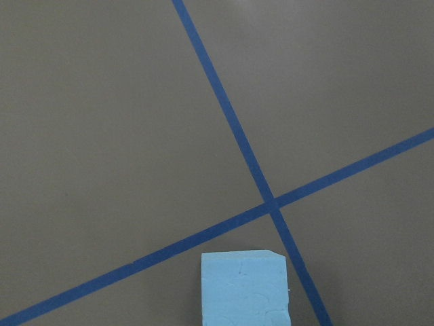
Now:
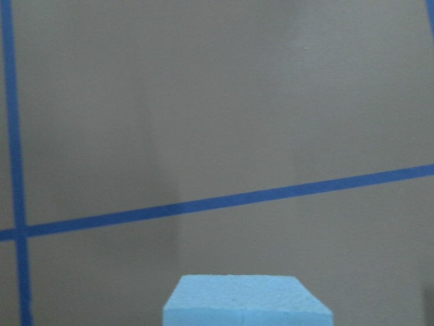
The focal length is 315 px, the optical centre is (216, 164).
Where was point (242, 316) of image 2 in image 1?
moved
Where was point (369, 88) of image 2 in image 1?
out of view
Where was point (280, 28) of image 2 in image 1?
out of view
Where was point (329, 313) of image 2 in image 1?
moved
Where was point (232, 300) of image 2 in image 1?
moved
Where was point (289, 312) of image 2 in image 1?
moved
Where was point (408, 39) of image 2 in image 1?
out of view
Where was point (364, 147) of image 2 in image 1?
out of view
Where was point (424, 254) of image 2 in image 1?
out of view
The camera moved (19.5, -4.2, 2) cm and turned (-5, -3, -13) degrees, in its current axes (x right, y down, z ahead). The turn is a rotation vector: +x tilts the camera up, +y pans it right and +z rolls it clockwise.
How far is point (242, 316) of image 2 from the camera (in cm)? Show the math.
Same point in image 1: it moved, so can't triangulate
Depth by eye ≈ 10.1 cm
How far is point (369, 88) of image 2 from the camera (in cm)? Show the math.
Same point in image 1: out of view, so can't triangulate
Depth by eye ≈ 29.1 cm
